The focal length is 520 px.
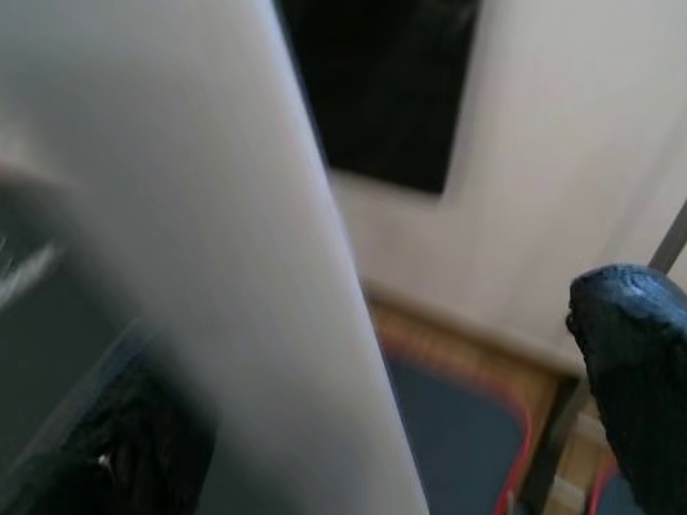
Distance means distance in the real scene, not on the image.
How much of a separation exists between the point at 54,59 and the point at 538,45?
0.58m

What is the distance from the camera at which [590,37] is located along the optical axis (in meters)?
0.55

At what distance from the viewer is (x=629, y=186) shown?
647 millimetres

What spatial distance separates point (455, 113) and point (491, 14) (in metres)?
0.12

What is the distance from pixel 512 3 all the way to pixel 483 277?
17.71 inches

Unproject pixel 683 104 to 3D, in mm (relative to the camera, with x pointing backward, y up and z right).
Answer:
(-550, 161, 359)

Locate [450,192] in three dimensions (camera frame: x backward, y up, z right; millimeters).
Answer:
(-794, 99, 161)

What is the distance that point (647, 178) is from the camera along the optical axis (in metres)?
0.63

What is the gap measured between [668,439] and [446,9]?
22.32 inches

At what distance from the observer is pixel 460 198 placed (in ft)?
2.60

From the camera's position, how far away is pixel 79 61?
4.36 inches

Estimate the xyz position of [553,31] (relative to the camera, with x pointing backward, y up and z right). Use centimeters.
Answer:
(-56.1, 24.4, 22.6)

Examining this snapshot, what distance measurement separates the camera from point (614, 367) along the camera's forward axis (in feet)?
0.28

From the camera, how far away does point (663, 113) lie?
0.57 m

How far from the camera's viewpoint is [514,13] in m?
0.56

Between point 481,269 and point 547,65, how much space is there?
37.0 cm

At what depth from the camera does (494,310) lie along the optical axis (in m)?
0.93
